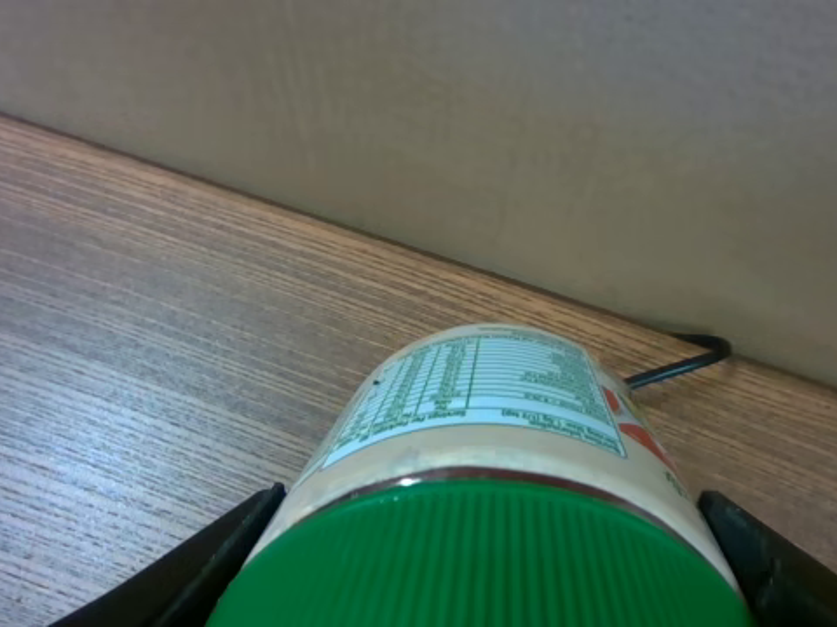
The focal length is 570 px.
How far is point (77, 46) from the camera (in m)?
0.22
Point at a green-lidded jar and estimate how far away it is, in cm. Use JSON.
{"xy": [485, 507], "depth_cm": 6.2}
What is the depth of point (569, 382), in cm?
9.0
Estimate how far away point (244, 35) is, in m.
0.19
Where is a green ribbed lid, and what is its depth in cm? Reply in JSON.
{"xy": [469, 551], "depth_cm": 5.8}
